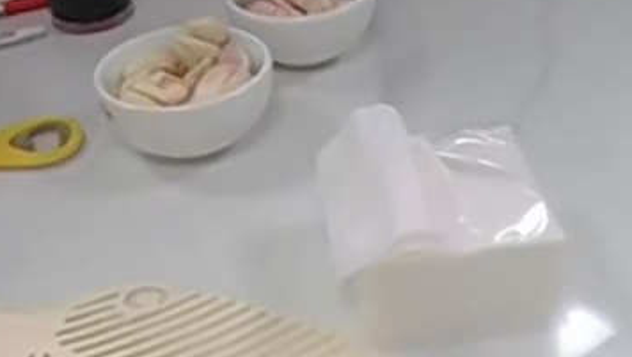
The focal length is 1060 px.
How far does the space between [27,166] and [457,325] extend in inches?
11.49

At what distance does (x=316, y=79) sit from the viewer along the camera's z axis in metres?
0.682

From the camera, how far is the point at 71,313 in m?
0.499

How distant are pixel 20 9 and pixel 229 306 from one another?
38.2 centimetres

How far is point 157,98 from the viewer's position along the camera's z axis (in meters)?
0.576

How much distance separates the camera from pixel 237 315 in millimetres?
499

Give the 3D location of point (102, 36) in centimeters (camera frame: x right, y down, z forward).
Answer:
(-15.4, -10.2, 76.7)

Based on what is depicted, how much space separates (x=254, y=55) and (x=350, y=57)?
109mm

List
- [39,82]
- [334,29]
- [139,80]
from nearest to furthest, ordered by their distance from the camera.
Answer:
[139,80] → [334,29] → [39,82]

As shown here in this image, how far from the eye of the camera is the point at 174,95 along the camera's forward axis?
59.3cm

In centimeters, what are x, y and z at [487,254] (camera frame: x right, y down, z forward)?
(7.2, 3.2, 44.6)

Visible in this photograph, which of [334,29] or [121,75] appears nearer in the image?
[121,75]

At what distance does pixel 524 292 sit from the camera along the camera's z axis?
458 millimetres

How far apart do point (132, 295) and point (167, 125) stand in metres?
0.105

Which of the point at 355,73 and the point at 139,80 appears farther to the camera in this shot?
the point at 355,73

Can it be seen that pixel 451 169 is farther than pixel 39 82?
No

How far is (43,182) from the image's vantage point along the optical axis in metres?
0.621

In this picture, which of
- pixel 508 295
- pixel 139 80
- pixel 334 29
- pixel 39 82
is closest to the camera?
pixel 508 295

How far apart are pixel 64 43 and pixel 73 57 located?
12 mm

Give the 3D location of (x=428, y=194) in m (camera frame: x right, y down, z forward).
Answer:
(0.049, 0.007, 0.457)

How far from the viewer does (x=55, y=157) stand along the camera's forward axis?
0.630 m

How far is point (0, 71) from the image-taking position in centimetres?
73.9

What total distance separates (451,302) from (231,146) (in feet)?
0.658
